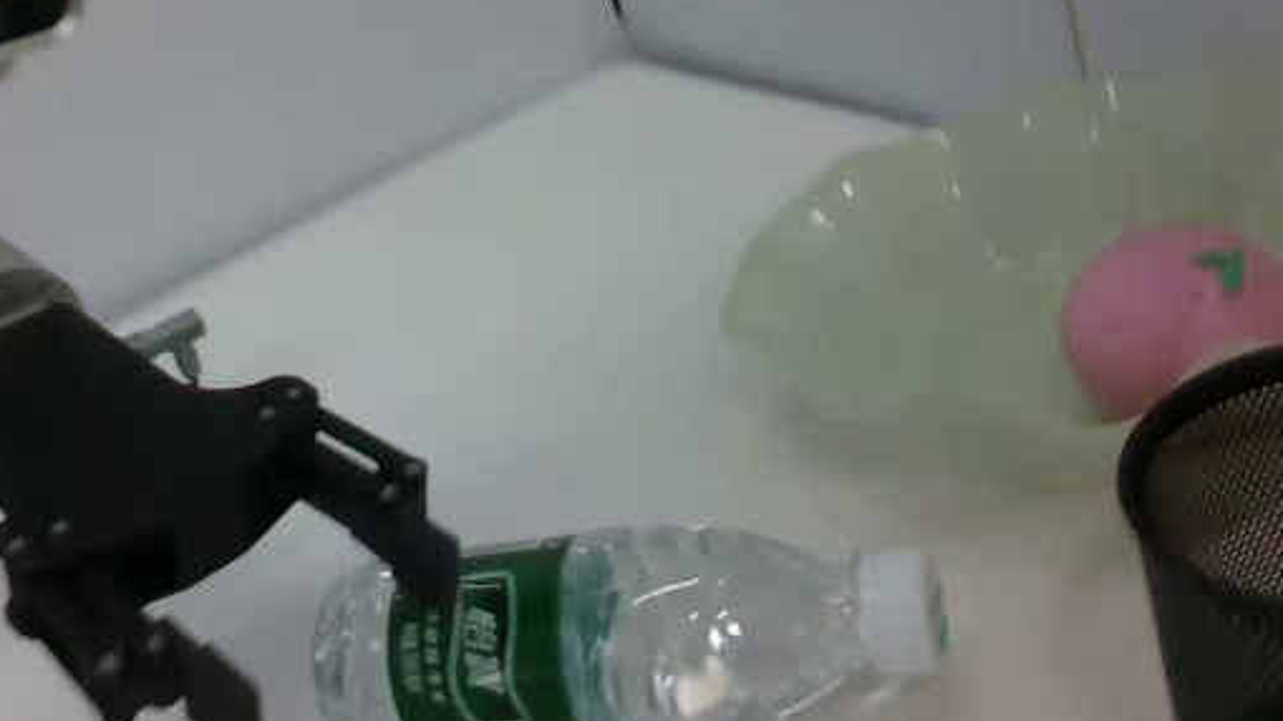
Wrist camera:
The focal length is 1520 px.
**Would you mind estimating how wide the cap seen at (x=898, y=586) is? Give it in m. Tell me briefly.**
Something like 0.022 m.

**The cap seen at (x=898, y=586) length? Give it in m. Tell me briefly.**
It measures roughly 0.032 m.

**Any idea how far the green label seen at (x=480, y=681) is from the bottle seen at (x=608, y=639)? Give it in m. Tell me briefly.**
0.039 m

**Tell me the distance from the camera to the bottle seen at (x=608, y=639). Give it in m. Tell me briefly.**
The camera is 0.411 m from the bottle seen at (x=608, y=639).

